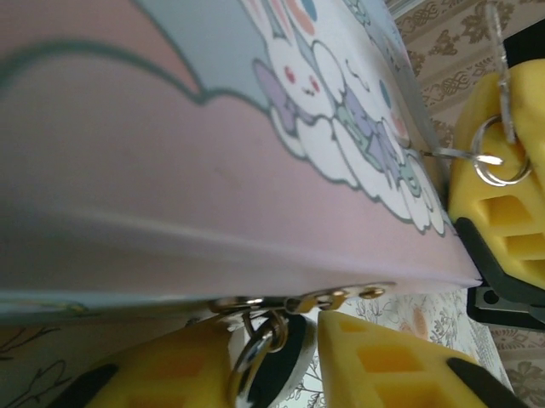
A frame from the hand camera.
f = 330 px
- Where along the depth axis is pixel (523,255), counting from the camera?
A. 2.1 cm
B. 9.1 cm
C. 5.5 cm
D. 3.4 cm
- B
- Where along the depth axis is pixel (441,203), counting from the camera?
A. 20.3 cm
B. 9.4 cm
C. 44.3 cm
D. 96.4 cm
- B
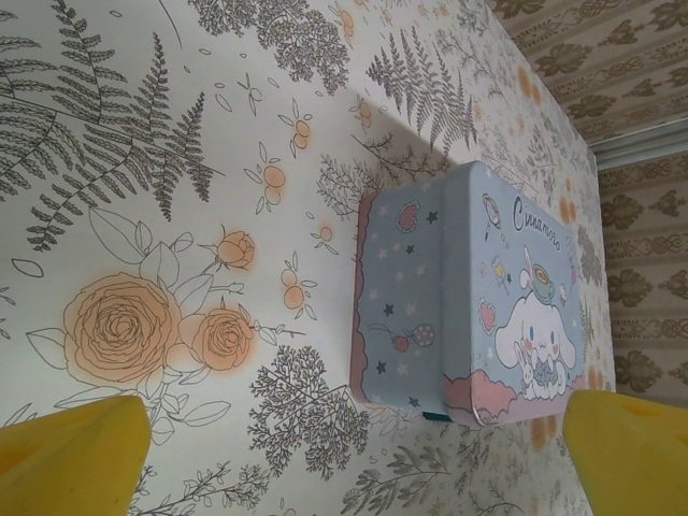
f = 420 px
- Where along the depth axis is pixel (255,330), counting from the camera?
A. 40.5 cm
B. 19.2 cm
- B
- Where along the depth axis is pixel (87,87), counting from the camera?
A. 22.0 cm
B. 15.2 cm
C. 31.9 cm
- B
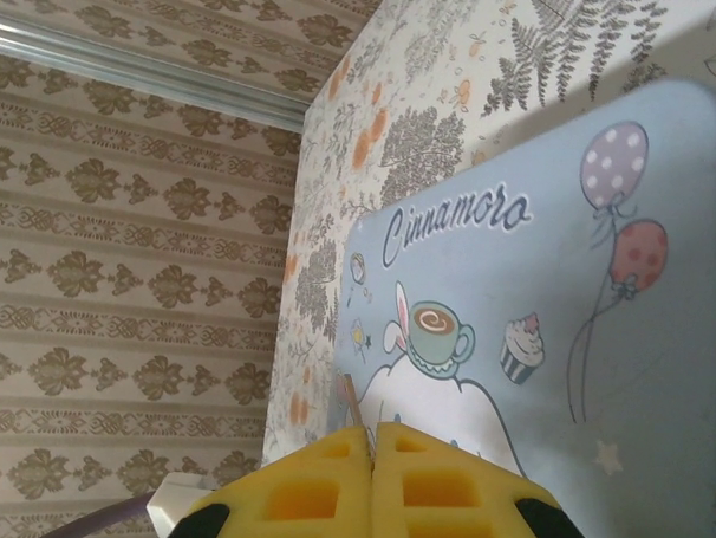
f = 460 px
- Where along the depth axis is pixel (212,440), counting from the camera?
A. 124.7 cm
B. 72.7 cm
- B
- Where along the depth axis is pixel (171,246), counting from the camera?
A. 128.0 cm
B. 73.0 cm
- B
